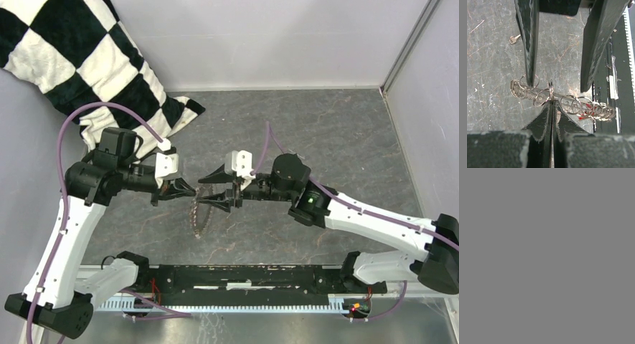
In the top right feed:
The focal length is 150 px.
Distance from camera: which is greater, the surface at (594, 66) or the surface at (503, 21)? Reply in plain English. Of the surface at (594, 66) and the surface at (503, 21), the one sitting further away is the surface at (503, 21).
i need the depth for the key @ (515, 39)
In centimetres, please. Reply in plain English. The key @ (515, 39) sits 50.3 centimetres from the camera.
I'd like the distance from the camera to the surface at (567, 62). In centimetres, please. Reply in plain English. Relative to the camera, the surface at (567, 62) sits at a depth of 47.0 centimetres.
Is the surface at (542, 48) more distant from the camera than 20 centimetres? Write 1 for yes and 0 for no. 1
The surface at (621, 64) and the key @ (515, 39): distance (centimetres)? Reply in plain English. Taking depth into account, the surface at (621, 64) and the key @ (515, 39) are 34.8 centimetres apart.
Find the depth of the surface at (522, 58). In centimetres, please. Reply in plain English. The surface at (522, 58) sits 48.4 centimetres from the camera.
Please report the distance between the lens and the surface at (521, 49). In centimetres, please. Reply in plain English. The depth of the surface at (521, 49) is 49.4 centimetres.
